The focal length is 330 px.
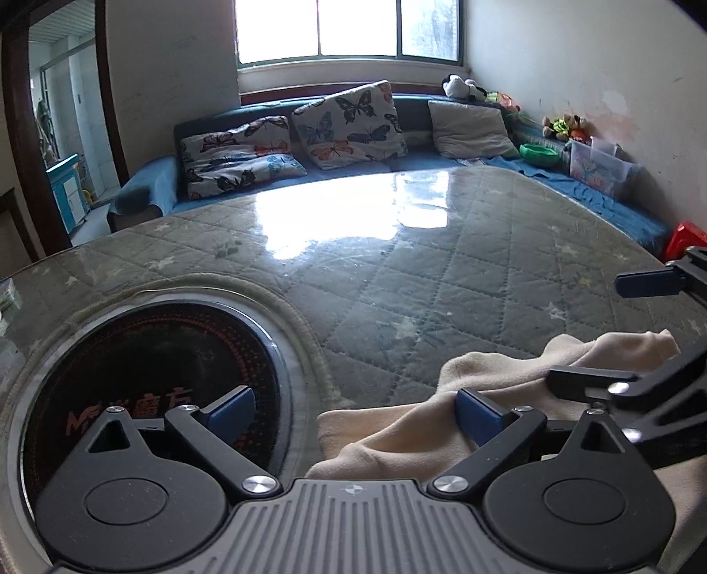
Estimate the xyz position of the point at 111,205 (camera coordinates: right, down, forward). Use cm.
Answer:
(-94.8, -40.7, 96.6)

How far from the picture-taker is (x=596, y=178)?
1.430 meters

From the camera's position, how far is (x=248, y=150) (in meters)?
1.512

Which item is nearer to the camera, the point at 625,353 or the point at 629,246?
the point at 625,353

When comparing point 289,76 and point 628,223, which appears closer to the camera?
point 628,223

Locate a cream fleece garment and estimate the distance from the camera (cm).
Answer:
[398,428], 13.5 cm

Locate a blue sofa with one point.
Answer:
(423, 160)

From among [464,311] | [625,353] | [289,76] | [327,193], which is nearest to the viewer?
[625,353]

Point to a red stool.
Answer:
[687, 238]

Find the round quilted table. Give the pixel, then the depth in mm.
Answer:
[398, 273], 282 mm

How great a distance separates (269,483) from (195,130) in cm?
197.3

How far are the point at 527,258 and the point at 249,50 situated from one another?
2748mm

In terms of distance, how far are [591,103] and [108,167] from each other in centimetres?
488.0

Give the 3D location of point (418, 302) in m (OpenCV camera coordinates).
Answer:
(0.048, -0.007, 0.252)

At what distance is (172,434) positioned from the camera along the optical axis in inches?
3.20

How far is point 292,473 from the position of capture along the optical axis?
15.1 cm

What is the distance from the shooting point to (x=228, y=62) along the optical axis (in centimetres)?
139.2

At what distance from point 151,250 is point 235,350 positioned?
0.224m

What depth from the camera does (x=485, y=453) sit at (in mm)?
74

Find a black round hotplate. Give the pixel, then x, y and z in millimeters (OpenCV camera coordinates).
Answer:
[146,384], at (-147, 52, 194)

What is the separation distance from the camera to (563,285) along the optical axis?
0.267 metres

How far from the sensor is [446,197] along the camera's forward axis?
42.0cm
